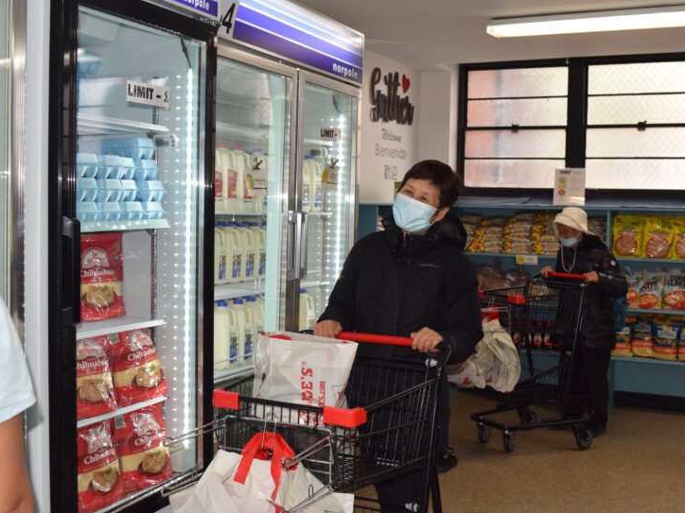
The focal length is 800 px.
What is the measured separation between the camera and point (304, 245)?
463cm

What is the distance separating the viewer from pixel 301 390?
7.96ft

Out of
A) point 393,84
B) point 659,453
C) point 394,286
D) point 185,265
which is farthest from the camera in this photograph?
point 393,84

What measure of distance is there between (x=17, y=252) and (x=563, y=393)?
13.9 ft

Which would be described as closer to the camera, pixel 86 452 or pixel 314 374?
pixel 314 374

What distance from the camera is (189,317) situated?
3.58m

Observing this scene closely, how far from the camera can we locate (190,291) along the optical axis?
11.7 ft

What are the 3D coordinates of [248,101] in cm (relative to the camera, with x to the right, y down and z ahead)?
(-53, -87, 449)

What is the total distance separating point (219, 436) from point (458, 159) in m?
7.01

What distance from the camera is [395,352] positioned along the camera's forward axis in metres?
2.87

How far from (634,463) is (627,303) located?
6.13 ft

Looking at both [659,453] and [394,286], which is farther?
[659,453]

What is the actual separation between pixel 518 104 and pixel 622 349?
309cm

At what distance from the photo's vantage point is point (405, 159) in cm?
868

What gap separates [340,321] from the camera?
315 cm

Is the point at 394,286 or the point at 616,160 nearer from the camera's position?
the point at 394,286

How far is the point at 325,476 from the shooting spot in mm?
2274

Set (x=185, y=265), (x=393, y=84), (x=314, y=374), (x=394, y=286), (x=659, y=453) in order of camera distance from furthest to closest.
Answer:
(x=393, y=84), (x=659, y=453), (x=185, y=265), (x=394, y=286), (x=314, y=374)

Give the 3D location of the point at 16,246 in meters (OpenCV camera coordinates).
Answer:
(-1.12, -0.04, 2.78)

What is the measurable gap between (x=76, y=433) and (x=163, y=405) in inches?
34.7

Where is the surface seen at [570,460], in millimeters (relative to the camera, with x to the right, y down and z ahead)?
(1562, 1402, 5495)

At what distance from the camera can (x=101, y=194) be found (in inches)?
131

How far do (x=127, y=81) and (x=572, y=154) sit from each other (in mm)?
6139
